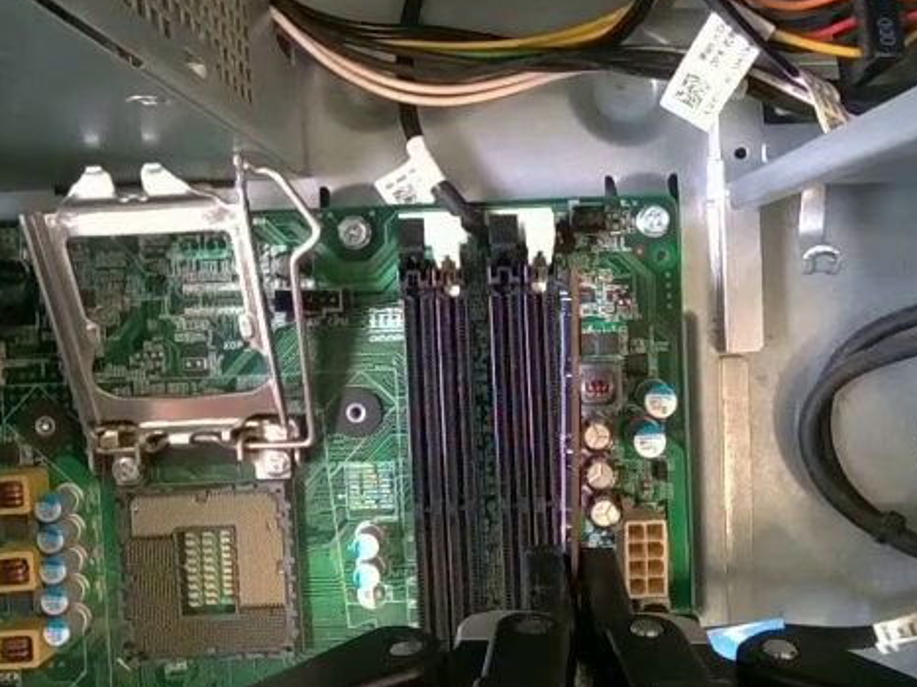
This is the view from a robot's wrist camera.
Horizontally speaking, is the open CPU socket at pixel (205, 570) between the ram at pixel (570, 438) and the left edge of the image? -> yes
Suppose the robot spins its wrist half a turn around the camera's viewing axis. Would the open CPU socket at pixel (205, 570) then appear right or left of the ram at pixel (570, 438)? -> right
